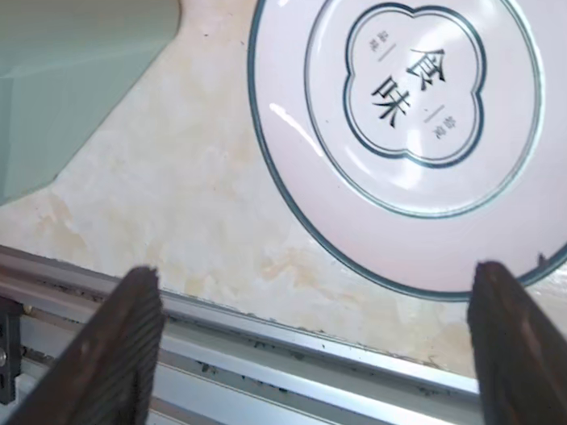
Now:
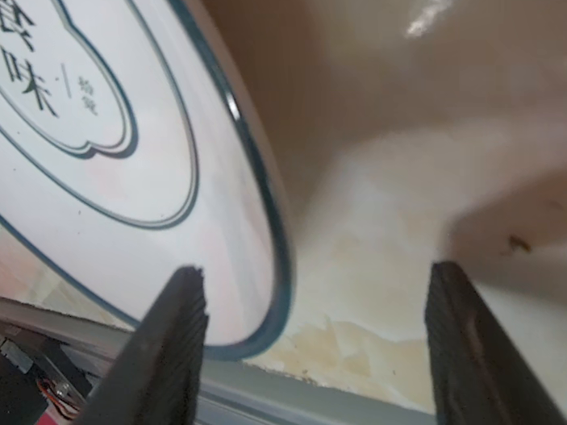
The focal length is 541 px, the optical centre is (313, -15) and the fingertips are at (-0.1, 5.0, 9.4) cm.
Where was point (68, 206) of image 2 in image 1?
[329, 177]
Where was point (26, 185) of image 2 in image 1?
[301, 153]
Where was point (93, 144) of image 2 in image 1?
[409, 152]
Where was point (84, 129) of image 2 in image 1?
[411, 141]
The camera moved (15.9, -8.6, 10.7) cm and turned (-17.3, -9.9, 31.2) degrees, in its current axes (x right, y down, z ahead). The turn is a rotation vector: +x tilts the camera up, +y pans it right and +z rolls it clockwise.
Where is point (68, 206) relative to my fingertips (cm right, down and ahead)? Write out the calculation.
Match in image 1: (329, 177)
Lens distortion: small
Corrected for the turn = (329, 177) rotated by (17.3, 9.9, -31.2) degrees = (470, -43)
Shift in x = 470 - 68 = 402 px
Pixels from centre = 470 - 313 = 157 px
Depth = (focal length × move right - pixels from centre × move ahead) / shift = (541 × 15.9 - 157 × 10.7) / 402 = (8601.9 - 1679.9) / 402 = 6922 / 402 = 17.2 cm
Right of the camera ≈ -7.8 cm
Down from the camera ≈ 6.6 cm
Offset = (right, down, depth) - fingertips = (-7.8, 6.6, 17.2) - (-0.1, 5.0, 9.4) = (-7.7, 1.6, 7.8) cm
Between the fingers? no
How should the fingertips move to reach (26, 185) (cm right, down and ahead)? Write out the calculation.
Match in image 1: (301, 153)
Lens distortion: small
Corrected for the turn = (301, 153) rotated by (17.3, 9.9, -31.2) degrees = (434, -49)
Shift in x = 434 - 26 = 408 px
Pixels from centre = 434 - 313 = 121 px
Depth = (focal length × move right - pixels from centre × move ahead) / shift = (541 × 15.9 - 121 × 10.7) / 408 = (8601.9 - 1294.7) / 408 = 7307.2 / 408 = 17.9 cm
Right of the camera ≈ -9.5 cm
Down from the camera ≈ 6.3 cm
Offset = (right, down, depth) - fingertips = (-9.5, 6.3, 17.9) - (-0.1, 5.0, 9.4) = (-9.4, 1.3, 8.5) cm
Between the fingers? no
